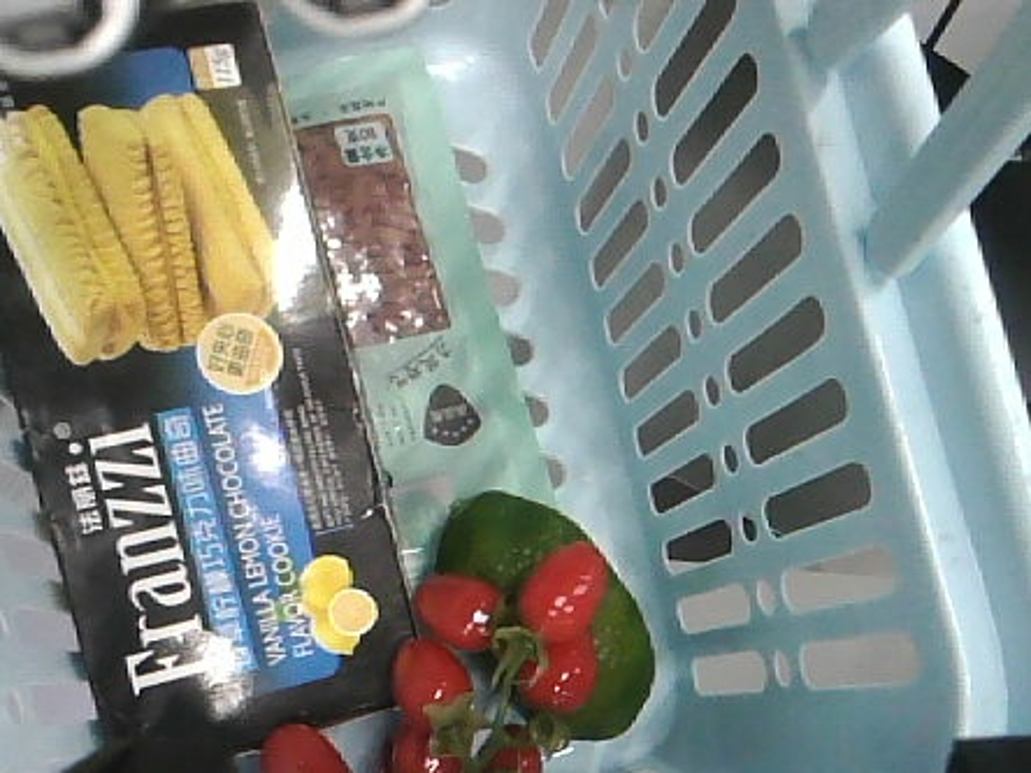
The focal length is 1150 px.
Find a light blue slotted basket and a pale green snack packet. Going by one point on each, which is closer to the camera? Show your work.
Light blue slotted basket: at (783, 428), depth ≈ 27.5 cm
Pale green snack packet: at (449, 416), depth ≈ 36.7 cm
Depths: 27.5 < 36.7
Closer: light blue slotted basket
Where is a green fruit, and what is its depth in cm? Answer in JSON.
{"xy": [500, 535], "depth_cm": 34.7}
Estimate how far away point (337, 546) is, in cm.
33.0
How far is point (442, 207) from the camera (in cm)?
38.1
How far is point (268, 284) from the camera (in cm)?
32.7
